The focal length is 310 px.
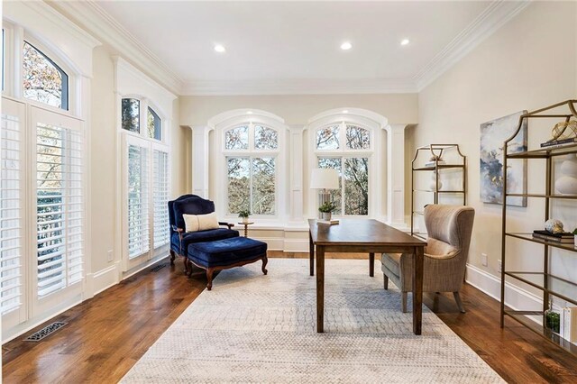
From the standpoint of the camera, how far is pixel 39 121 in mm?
2646

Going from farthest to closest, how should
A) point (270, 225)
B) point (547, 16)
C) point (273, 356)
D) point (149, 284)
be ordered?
point (270, 225)
point (149, 284)
point (547, 16)
point (273, 356)

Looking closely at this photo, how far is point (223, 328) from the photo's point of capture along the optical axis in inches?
104

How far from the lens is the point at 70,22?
9.69 ft

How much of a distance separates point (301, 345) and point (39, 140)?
110 inches

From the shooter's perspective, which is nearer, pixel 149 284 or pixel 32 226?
pixel 32 226

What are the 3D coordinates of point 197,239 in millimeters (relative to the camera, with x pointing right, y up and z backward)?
(-1185, -619, -4027)

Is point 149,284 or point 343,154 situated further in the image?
point 343,154

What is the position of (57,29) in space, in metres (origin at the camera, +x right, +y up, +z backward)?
(-2.14, 1.50, -2.84)

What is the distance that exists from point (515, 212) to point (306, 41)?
9.74 feet

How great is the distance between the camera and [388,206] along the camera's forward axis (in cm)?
551

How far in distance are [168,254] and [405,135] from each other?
459cm

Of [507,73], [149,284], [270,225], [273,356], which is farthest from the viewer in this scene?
[270,225]

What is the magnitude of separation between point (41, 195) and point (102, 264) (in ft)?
3.64

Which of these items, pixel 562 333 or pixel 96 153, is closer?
pixel 562 333

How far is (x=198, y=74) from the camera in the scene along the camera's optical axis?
4926mm

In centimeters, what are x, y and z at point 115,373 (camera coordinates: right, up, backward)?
(-115, -121, -206)

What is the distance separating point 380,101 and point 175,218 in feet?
12.5

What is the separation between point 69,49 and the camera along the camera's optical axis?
298 cm

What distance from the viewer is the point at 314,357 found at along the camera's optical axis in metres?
2.22

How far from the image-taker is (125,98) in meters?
4.07

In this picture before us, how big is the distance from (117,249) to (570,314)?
436 centimetres

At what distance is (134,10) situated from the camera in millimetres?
3211
